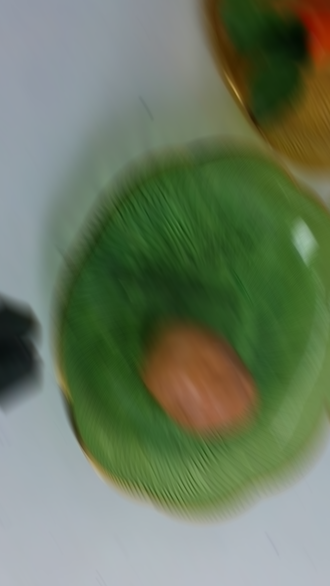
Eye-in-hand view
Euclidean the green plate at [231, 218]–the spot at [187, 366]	5.1 inches
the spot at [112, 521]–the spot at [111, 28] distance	13.2 inches
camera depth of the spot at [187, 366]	15.4 inches
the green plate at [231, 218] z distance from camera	18.2 inches
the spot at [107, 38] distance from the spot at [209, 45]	3.2 inches
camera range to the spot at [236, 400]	16.0 inches
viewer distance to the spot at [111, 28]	16.2 inches
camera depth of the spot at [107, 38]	16.1 inches
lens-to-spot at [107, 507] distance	17.0 inches
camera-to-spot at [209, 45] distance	17.8 inches
